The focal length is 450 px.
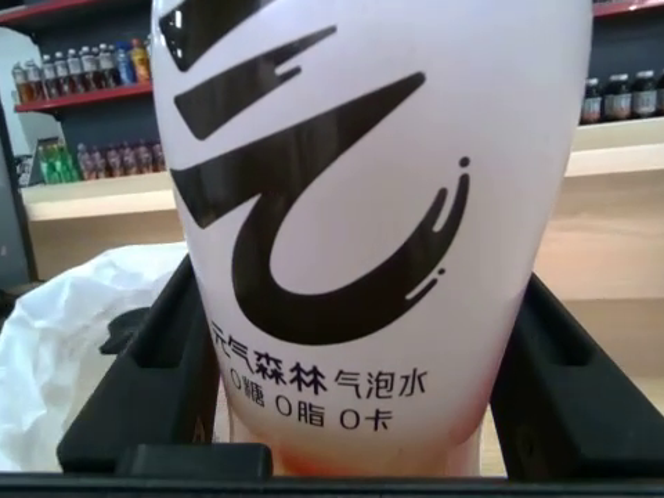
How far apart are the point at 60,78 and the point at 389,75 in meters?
2.134

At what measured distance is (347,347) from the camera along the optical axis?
0.071 m

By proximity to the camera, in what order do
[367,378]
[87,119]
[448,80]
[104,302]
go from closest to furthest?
1. [448,80]
2. [367,378]
3. [104,302]
4. [87,119]

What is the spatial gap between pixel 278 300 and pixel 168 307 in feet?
0.123

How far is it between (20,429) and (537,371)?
0.974 ft

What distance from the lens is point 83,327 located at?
13.28 inches

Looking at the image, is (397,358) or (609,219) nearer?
(397,358)

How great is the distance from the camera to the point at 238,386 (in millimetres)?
84

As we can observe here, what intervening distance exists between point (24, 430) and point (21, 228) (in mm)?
282

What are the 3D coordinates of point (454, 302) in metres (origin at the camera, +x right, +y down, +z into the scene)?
(0.018, 0.008, 0.069)

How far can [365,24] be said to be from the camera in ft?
0.163

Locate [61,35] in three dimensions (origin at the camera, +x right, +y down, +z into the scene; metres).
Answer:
(-1.047, -0.827, 1.692)

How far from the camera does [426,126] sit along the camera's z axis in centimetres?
5.5

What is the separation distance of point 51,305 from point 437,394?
1.094 ft

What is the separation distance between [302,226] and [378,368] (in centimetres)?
2.7

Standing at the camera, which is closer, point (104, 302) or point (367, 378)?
point (367, 378)

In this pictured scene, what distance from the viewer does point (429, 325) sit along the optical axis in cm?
7.0

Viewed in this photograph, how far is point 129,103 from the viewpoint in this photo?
198.6 centimetres

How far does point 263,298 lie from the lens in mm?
69

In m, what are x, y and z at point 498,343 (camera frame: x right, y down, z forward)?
(0.029, 0.017, 0.081)

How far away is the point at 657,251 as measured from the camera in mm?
472

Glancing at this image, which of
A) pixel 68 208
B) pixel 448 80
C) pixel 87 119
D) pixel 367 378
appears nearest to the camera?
pixel 448 80

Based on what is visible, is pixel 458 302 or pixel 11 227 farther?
pixel 11 227
